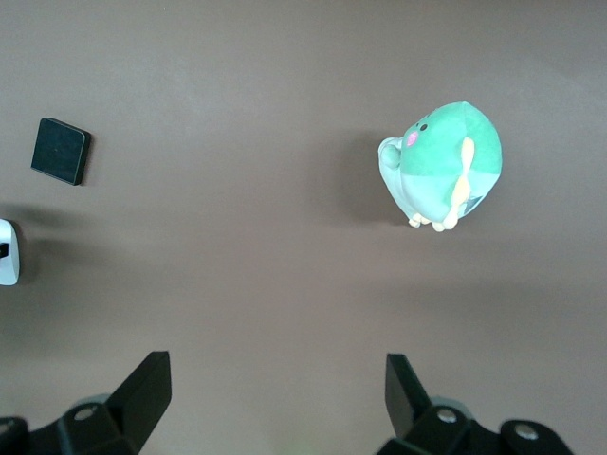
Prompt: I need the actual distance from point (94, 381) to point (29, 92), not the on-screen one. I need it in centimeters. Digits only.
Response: 50

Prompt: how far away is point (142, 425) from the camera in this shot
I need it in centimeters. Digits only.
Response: 12

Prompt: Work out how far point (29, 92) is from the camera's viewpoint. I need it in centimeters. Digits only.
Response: 56

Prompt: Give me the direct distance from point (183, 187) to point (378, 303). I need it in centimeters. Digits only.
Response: 36

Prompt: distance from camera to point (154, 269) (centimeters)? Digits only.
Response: 60

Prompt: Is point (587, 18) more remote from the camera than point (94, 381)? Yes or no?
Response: No

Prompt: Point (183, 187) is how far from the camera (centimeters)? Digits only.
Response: 57

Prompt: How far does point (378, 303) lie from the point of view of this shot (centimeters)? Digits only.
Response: 59

